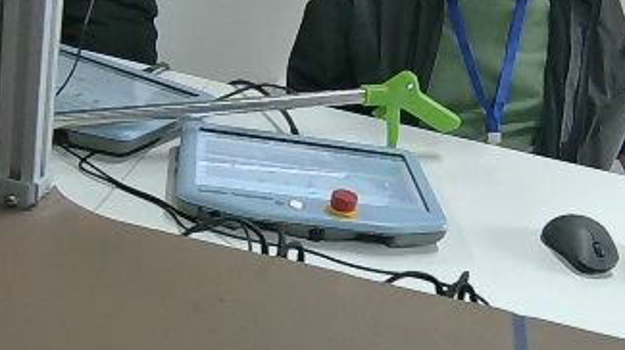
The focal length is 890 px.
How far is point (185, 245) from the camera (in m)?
0.665
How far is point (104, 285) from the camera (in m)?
0.595
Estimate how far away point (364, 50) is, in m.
1.376
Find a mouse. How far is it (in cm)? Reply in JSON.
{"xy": [575, 237], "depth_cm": 103.3}
